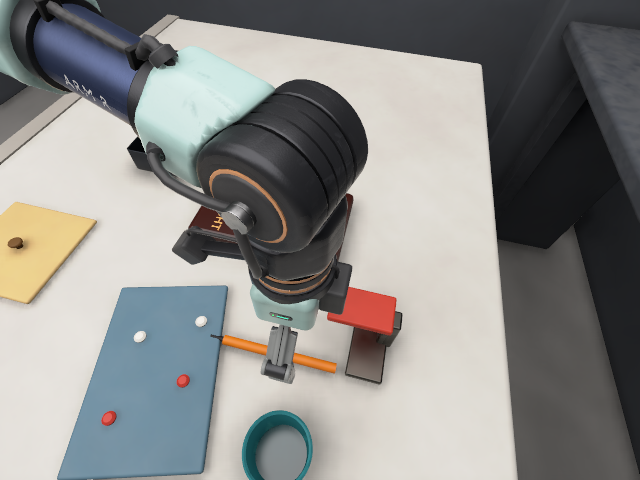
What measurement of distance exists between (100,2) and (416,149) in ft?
7.13

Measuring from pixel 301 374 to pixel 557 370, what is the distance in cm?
116.1

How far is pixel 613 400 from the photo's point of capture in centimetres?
112.3

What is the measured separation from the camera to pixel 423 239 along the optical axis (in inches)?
23.29

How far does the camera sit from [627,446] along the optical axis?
1.04 metres

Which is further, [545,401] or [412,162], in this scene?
[545,401]

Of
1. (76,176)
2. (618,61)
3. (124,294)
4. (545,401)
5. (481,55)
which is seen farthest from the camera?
(481,55)

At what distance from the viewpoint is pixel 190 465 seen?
379mm

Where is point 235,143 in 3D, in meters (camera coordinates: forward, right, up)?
(0.142, -0.036, 0.041)

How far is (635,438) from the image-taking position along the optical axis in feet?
3.39

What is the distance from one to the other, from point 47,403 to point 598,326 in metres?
1.66

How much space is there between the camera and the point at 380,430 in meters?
0.41

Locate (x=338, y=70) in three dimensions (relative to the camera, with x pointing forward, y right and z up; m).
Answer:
(0.927, 0.051, 0.471)

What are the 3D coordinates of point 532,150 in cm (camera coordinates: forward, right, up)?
(105.9, 67.5, 28.4)

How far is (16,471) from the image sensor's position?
37.8cm

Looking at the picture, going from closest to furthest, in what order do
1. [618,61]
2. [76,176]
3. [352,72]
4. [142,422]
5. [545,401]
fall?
[142,422] < [76,176] < [618,61] < [352,72] < [545,401]

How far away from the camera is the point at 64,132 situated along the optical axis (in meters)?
0.73

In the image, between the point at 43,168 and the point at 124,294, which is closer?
the point at 124,294

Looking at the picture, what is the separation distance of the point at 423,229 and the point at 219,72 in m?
0.51

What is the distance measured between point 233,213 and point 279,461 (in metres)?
0.36

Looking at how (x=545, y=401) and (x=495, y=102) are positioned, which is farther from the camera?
(x=495, y=102)

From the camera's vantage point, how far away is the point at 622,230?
4.153 ft

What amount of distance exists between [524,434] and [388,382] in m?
0.93
